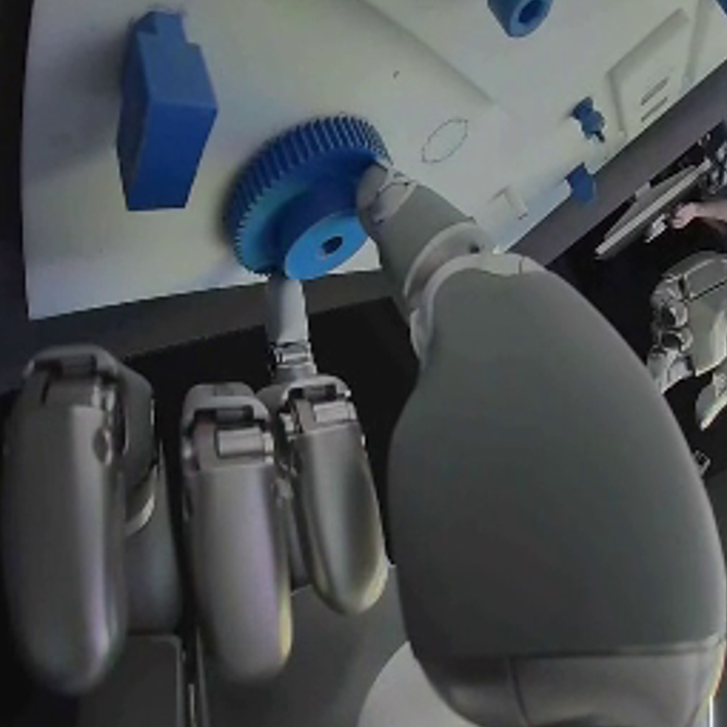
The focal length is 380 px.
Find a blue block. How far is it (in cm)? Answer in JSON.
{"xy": [163, 104], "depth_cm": 4.8}
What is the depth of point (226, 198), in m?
0.112
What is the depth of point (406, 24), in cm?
7.5
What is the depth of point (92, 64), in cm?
5.4
